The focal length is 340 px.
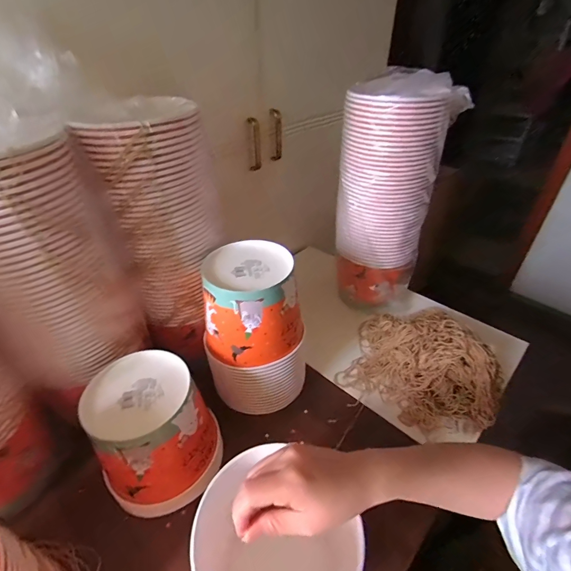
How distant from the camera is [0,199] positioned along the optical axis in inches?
12.16

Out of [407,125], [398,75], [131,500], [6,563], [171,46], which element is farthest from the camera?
[171,46]

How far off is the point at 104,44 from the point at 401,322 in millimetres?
891

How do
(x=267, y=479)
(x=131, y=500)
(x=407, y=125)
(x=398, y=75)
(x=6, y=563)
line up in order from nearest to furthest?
(x=267, y=479), (x=6, y=563), (x=131, y=500), (x=407, y=125), (x=398, y=75)

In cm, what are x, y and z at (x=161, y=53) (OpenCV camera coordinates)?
(-27.0, -50.3, 74.4)

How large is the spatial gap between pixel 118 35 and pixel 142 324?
0.682m

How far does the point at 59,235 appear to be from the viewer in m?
0.356

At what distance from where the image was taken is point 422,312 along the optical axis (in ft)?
2.518

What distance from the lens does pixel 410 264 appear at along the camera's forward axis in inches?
27.47

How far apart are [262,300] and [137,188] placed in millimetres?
206

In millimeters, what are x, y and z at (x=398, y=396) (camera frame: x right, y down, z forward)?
(205, 201, 611)

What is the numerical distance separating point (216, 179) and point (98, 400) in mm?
601

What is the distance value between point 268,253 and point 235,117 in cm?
41.2

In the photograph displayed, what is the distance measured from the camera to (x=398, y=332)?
0.665 m

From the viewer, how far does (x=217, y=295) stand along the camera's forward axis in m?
0.448

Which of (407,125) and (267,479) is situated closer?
(267,479)

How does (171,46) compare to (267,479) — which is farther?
(171,46)

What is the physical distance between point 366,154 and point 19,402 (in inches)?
24.07

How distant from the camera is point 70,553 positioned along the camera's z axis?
0.412 m

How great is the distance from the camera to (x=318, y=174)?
0.742 metres

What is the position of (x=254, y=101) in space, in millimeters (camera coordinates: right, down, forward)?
(-65, -381, 713)

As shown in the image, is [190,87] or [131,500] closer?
[131,500]

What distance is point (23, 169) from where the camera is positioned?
0.316 m
